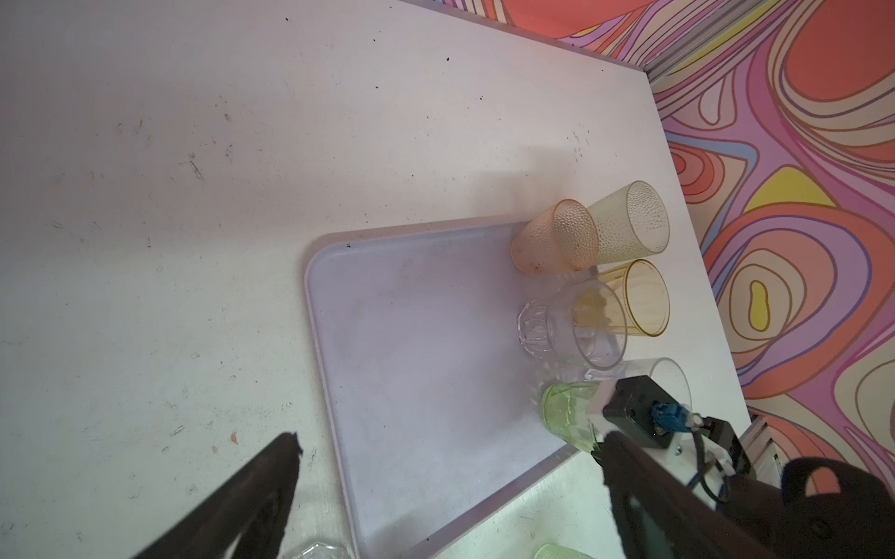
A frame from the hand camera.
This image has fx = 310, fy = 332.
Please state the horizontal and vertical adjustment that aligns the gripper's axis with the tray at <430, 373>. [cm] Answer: left by 1.6 cm, down by 13.3 cm
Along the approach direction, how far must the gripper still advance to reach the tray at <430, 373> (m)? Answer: 0.175 m
